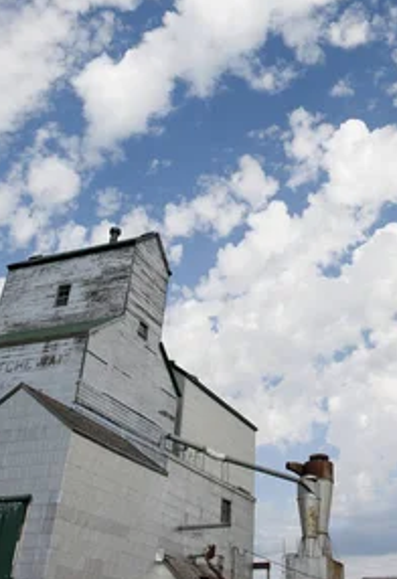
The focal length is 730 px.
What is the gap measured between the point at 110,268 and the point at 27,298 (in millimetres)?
3857

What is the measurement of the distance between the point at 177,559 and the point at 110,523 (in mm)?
4711

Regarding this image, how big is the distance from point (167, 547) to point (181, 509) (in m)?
2.07

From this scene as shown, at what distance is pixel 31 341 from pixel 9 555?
8.65 m

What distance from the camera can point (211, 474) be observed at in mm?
32570

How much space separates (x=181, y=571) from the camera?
81.6ft

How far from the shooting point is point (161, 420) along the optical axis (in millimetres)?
30394

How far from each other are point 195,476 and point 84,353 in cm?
844

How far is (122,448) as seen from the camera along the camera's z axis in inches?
957

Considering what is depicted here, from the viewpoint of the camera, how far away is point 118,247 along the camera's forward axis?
2986 centimetres

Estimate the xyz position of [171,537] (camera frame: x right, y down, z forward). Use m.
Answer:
(-0.94, 8.89, 27.04)

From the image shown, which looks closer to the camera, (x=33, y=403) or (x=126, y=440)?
(x=33, y=403)

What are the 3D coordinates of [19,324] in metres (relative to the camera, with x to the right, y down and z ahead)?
(-7.18, 1.43, 29.97)

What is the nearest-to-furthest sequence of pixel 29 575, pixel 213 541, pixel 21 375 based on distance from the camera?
pixel 29 575
pixel 21 375
pixel 213 541

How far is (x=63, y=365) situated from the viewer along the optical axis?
25.4 metres

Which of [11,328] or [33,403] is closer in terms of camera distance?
[33,403]

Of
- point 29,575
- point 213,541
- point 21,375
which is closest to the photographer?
point 29,575

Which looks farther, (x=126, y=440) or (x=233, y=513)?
(x=233, y=513)

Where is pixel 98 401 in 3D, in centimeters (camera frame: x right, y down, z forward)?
(-344, 389, 2584)

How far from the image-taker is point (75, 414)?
78.5 feet

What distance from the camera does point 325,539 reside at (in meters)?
31.0

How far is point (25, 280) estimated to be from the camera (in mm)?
30976

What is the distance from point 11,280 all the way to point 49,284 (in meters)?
2.03
